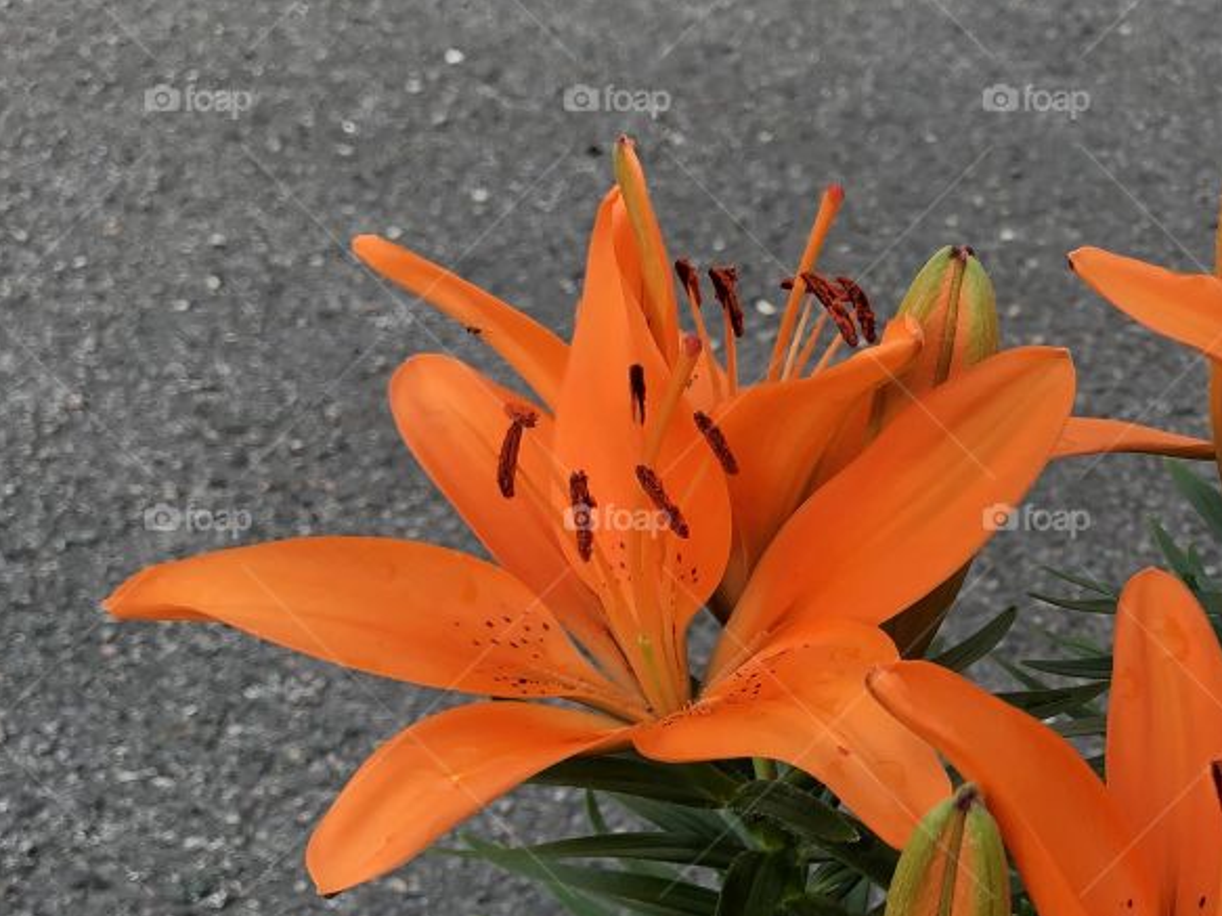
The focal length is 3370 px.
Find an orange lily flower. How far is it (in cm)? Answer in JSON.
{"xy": [640, 546], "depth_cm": 59.9}
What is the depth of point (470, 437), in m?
0.63
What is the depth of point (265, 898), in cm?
114.2
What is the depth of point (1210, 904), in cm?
60.1
